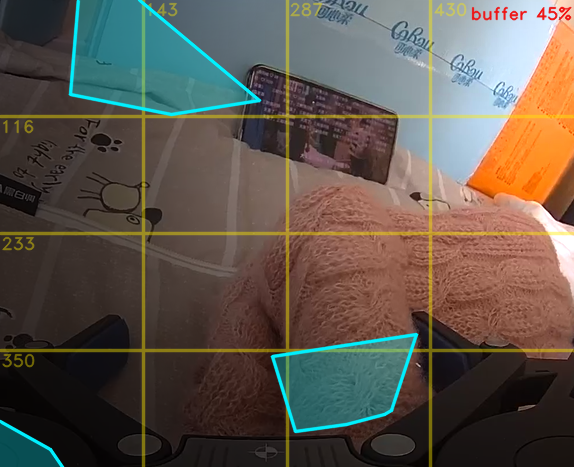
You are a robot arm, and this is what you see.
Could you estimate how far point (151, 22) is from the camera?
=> 10.6 in.
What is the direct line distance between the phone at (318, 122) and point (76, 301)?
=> 10.1 in.
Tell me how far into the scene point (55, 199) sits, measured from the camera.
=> 7.3 in.
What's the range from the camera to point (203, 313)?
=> 6.9 in.
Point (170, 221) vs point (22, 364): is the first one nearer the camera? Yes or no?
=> No.
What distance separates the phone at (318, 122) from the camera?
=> 13.9 in.
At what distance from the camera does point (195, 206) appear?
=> 9.2 in.
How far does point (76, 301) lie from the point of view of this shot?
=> 5.9 in.
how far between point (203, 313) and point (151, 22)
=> 8.4 in.
